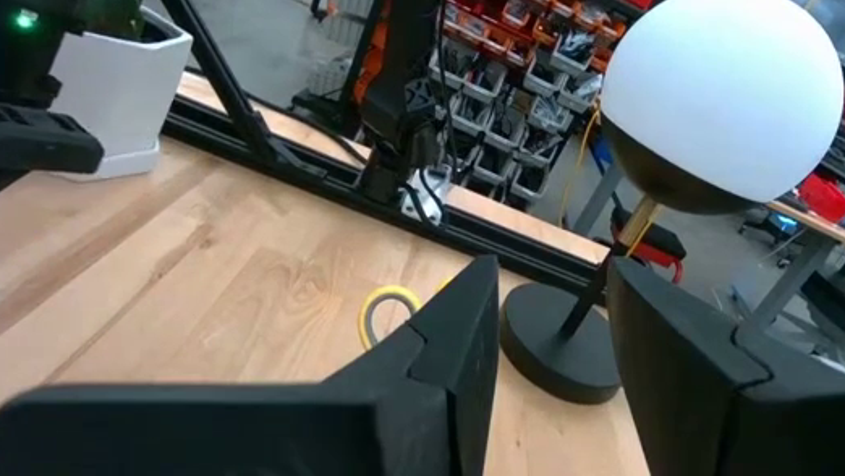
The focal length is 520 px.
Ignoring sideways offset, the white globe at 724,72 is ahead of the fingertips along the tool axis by 31.0 cm.
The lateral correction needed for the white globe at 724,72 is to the right.
